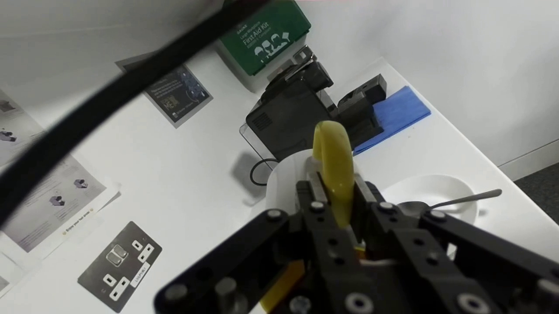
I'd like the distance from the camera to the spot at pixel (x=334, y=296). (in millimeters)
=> The distance between the lens and the spot at pixel (x=334, y=296) is 73 mm.
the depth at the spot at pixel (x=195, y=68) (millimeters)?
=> The spot at pixel (x=195, y=68) is at a depth of 1117 mm.
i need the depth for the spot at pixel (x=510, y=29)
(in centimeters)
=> The camera is separated from the spot at pixel (x=510, y=29) by 118.0 cm.
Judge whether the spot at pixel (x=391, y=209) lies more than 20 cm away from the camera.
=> No
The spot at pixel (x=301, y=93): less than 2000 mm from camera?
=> Yes
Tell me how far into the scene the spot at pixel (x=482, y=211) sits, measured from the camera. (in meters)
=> The spot at pixel (x=482, y=211) appears at a camera distance of 0.386 m.
